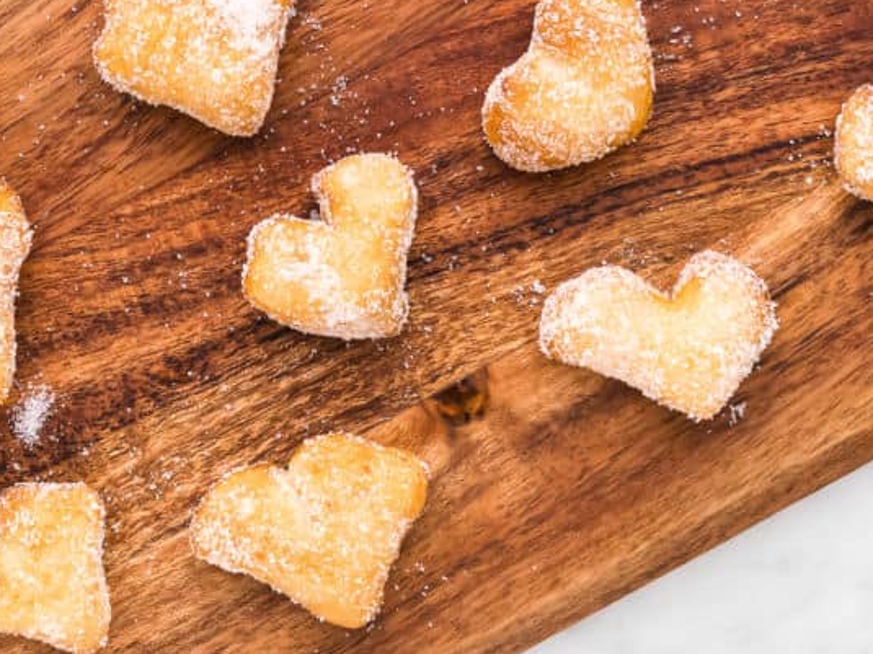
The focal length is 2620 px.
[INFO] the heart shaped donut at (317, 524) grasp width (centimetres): 4.5
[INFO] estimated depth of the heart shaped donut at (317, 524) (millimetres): 501
